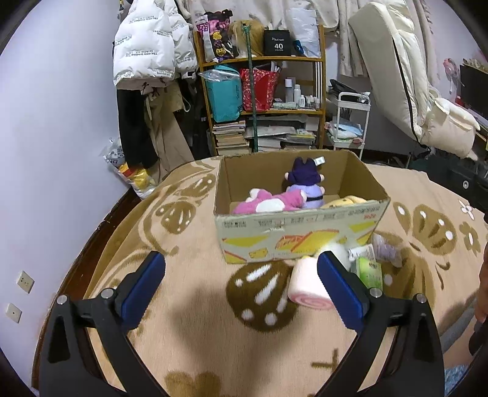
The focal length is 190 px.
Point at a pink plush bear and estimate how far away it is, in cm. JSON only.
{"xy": [260, 200], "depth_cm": 29.8}
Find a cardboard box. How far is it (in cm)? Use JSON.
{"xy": [265, 236], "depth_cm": 23.6}
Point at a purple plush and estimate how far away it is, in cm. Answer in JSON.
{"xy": [304, 175], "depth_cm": 30.4}
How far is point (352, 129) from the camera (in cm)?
89.0
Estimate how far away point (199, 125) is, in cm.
112.0
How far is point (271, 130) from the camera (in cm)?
108.9
